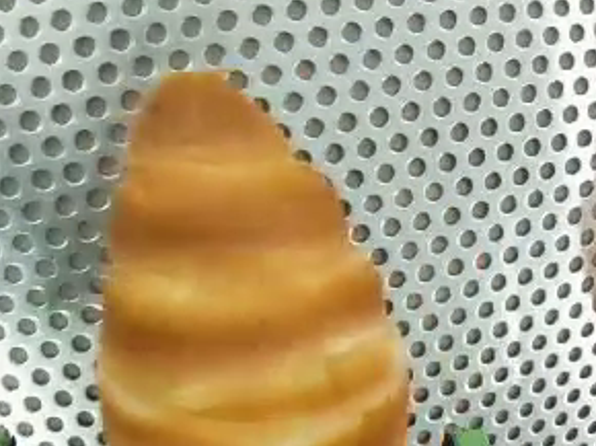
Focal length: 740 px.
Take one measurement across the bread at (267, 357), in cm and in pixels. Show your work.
Physical span ≈ 6.3 cm
Endpoints: (99, 357), (401, 357)
Span in the image = 401 - 99 = 302 px
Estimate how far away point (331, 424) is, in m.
0.143
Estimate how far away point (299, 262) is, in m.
0.143
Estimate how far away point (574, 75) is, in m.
0.176
